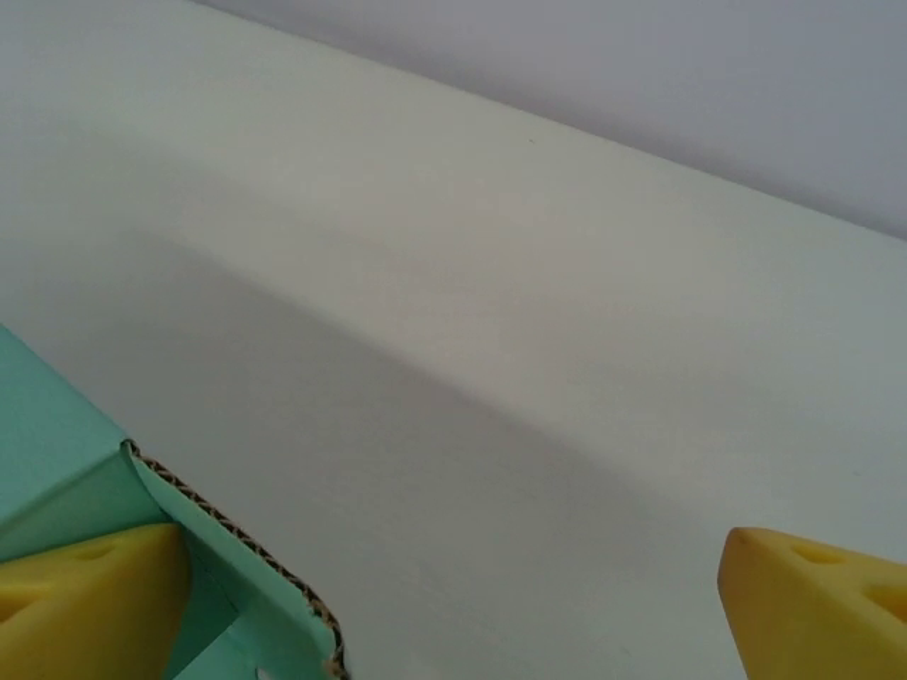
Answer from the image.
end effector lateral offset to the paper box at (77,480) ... 5.7 cm to the left.
